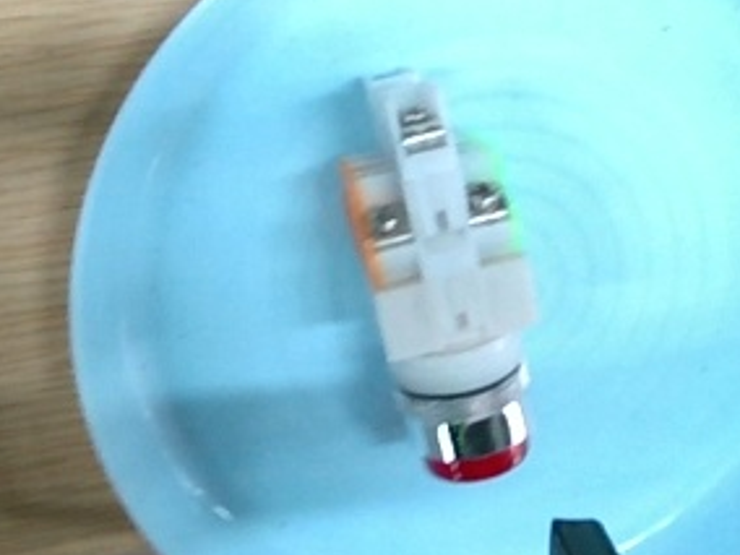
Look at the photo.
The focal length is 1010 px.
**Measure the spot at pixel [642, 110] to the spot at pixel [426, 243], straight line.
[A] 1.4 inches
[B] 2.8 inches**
[B]

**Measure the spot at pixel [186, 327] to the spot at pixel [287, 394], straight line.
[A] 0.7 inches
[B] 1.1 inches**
[B]

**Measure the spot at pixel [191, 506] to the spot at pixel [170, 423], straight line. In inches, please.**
0.8 inches.

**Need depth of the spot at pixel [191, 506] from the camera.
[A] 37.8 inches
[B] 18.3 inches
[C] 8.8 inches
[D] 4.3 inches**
[C]

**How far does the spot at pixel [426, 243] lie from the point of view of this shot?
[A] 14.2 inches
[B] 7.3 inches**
[B]

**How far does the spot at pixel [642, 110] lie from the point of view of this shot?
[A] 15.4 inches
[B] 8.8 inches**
[B]

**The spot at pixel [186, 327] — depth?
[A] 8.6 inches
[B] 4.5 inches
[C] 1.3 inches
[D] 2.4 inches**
[A]

